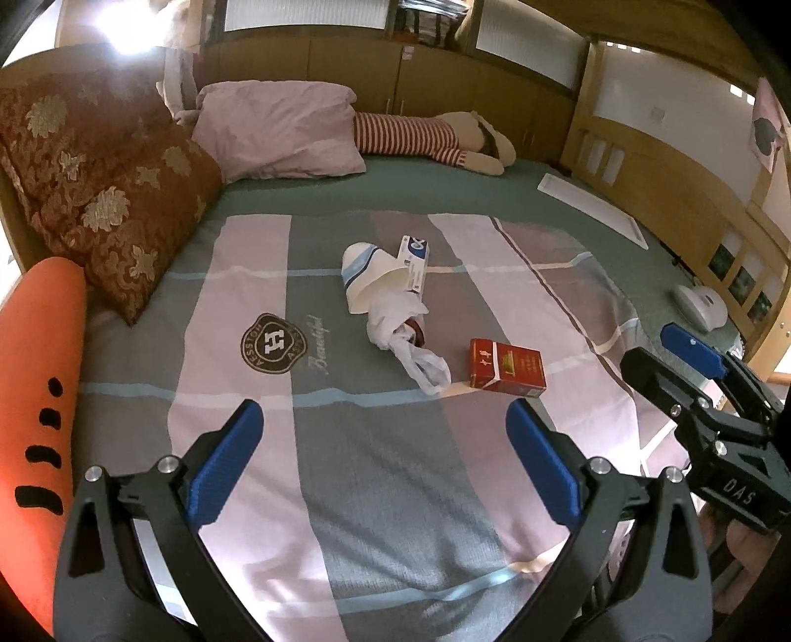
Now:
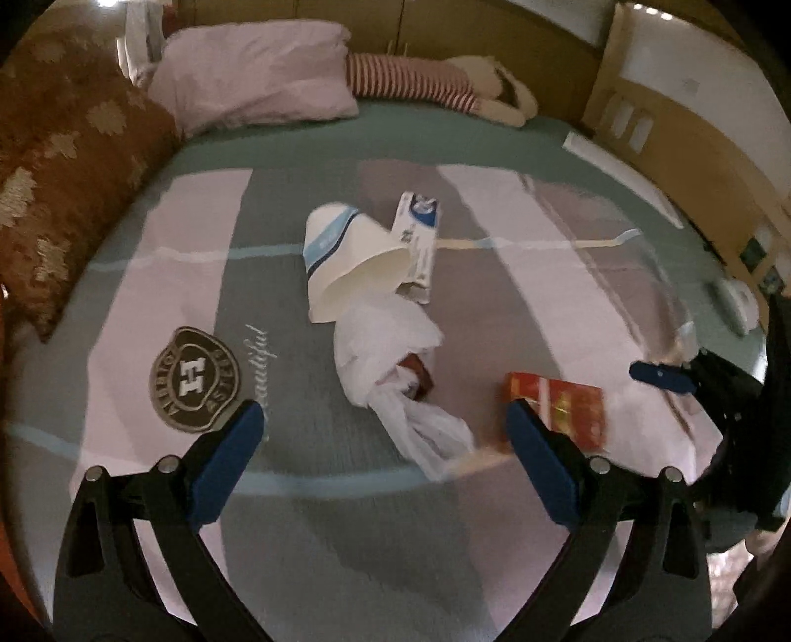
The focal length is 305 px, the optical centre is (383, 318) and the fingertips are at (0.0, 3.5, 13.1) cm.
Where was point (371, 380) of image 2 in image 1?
[390, 331]
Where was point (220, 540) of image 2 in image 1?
[294, 439]
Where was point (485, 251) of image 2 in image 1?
[460, 274]
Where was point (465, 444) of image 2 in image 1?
[446, 375]
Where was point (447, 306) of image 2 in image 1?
[433, 305]
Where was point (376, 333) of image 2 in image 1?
[393, 308]
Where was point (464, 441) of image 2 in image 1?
[445, 372]
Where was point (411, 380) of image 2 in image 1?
[412, 333]
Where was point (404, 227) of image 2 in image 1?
[404, 258]
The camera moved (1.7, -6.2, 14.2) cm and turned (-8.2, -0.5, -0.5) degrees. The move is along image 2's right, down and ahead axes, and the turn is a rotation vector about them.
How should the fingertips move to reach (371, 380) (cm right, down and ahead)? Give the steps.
Same point in image 1: (390, 331)
Lens distortion: small
Corrected for the turn = (390, 331) rotated by (8.2, 0.5, 0.5) degrees = (393, 287)
Disparity in y = 287 - 380 = -93 px
Pixels from centre = 287 - 318 = -31 px
Depth = (focal length * move down - pixels from centre * move ahead) / disparity = (305 * (-6.2) - (-31) * 14.2) / (-93) = (-1891 - (-440.2)) / (-93) = -1450.8 / (-93) = 15.6 cm
Right of the camera = (x - centre x) * depth / focal length = (371 - 383) * 15.6 / 305 = -0.6 cm
Down from the camera = (y - centre y) * depth / focal length = (380 - 318) * 15.6 / 305 = 3.2 cm
From the fingertips = (right, down, depth) - fingertips = (-0.6, 3.2, 15.6) - (0.0, 3.5, 13.1) = (-0.6, -0.3, 2.5) cm
Between the fingers? no
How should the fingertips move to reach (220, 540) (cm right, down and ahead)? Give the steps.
Same point in image 1: (294, 439)
Lens distortion: too large to triangulate
Depth ~ 12.5 cm
Right of the camera ~ -9.7 cm
Down from the camera ~ 13.2 cm
From the fingertips = (right, down, depth) - fingertips = (-9.7, 13.2, 12.5) - (0.0, 3.5, 13.1) = (-9.7, 9.7, -0.6) cm
Between the fingers? no
